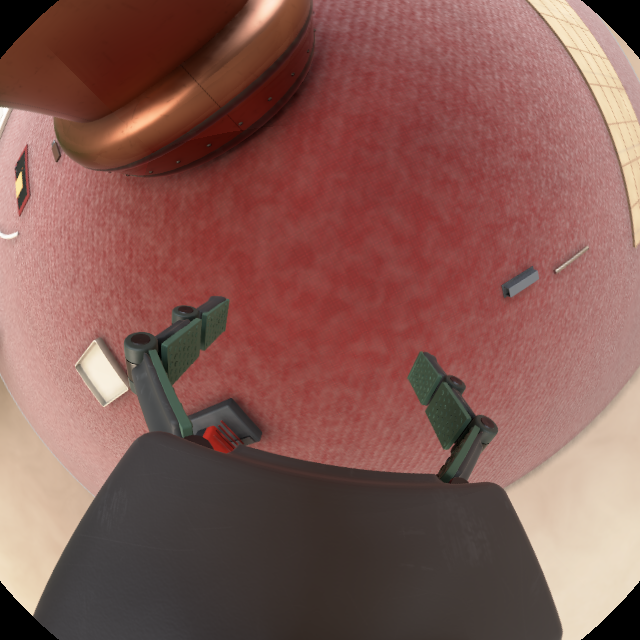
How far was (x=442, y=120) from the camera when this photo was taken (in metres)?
0.325

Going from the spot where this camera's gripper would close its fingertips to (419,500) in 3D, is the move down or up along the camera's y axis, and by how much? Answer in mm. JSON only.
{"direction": "down", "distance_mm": 22}

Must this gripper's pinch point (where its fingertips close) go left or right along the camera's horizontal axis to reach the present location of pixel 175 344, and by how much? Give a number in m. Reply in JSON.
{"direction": "left", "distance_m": 0.067}

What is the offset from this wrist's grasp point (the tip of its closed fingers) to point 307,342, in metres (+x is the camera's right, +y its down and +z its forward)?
(-0.027, 0.029, 0.318)

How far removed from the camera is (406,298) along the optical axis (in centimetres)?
45.2

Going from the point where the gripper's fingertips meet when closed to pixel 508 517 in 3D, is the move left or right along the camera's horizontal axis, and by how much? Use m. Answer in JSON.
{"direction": "right", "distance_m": 0.042}

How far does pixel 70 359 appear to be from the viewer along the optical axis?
0.543m

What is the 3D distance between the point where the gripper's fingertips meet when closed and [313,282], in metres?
0.289

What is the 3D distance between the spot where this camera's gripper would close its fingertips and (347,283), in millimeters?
291

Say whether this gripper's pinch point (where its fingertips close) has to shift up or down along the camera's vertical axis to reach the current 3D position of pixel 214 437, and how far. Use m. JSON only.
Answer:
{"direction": "down", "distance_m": 0.239}

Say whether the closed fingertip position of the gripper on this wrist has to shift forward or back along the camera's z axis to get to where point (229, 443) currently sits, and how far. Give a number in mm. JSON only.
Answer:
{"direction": "forward", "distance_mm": 319}

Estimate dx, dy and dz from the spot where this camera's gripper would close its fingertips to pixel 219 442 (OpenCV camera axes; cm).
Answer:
(-22.2, 25.3, 29.9)

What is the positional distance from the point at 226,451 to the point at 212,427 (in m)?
0.062

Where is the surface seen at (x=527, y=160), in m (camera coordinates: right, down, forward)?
(0.457, -0.351, 0.330)

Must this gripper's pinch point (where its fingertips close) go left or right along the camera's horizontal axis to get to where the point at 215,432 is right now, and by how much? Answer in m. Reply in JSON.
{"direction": "left", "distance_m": 0.232}

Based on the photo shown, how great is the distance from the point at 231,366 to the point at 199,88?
505 mm

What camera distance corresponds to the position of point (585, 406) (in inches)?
22.91

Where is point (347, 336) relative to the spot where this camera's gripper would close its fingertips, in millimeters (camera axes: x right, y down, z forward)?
(51, 17, 312)

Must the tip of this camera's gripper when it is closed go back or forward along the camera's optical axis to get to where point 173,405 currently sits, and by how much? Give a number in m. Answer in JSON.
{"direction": "back", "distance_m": 0.104}

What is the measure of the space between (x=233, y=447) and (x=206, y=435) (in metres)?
0.074
